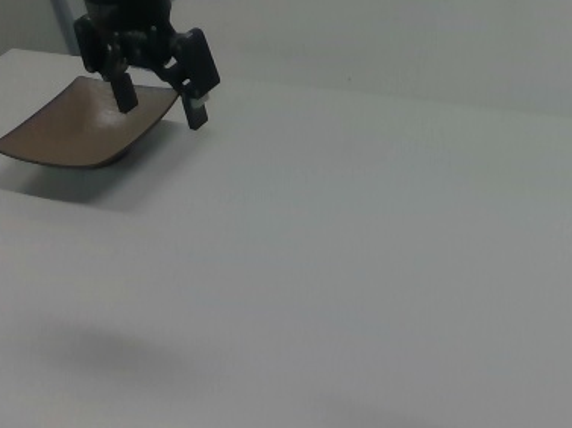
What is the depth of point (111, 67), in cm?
89.9
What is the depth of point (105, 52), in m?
0.931
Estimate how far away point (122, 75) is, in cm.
93.1
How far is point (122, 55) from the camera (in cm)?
88.6
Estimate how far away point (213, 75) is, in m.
0.872
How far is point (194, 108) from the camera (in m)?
0.888
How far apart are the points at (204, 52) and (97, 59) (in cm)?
14.0
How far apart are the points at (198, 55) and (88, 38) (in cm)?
12.5
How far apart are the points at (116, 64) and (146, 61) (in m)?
0.045
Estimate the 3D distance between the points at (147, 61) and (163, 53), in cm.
1.7
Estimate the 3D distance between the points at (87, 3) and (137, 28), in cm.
5.1
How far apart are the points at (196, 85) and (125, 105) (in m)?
0.123
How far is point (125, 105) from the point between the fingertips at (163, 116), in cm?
4.4
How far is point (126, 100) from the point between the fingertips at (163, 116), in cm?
4.5
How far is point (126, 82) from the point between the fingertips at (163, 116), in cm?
5.2
